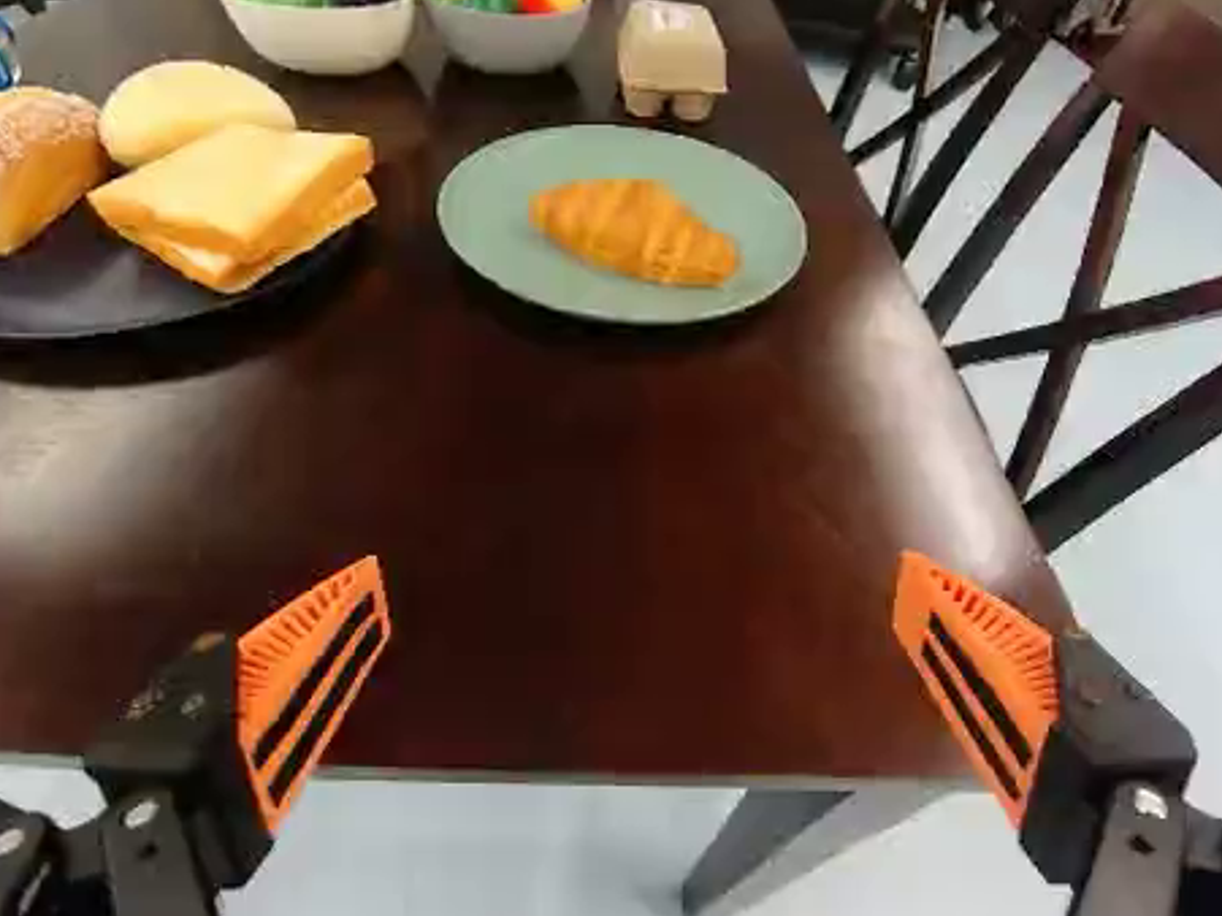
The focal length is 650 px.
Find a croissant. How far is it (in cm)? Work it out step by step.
Pixel: (632, 231)
Opposite edges: (534, 198), (737, 256)
Size in the image = √((737 − 534)² + (256 − 198)²) = 211 px
Actual size ≈ 13.8 cm
Distance from the camera = focal length × actual size ÷ size in the image = 650 × 13.8 ÷ 211 = 42.5 cm
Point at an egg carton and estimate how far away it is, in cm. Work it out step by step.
Pixel: (673, 66)
Opposite edges: (616, 60), (724, 60)
Size in the image = 724 − 616 = 108 px
Actual size ≈ 9.6 cm
Distance from the camera = focal length × actual size ÷ size in the image = 650 × 9.6 ÷ 108 = 57.8 cm
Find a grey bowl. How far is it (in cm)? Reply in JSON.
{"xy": [497, 44], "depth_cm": 57.9}
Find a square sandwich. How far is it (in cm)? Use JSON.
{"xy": [239, 201], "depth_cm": 35.1}
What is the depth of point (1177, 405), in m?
0.45
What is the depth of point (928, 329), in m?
0.42
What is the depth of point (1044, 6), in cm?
70.1
